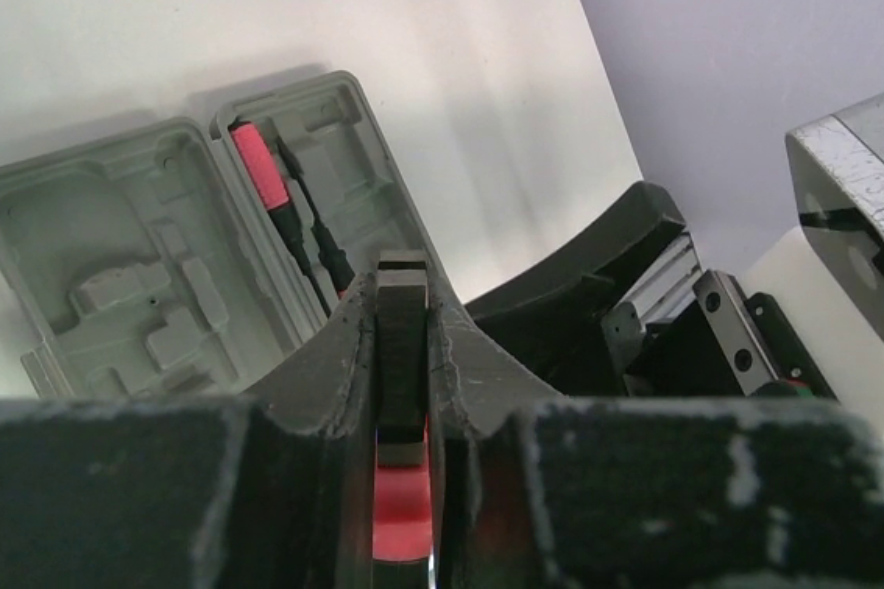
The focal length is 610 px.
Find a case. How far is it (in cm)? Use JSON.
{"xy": [134, 242], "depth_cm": 32.4}
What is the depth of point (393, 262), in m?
0.130
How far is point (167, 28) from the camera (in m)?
0.372
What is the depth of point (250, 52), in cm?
40.9
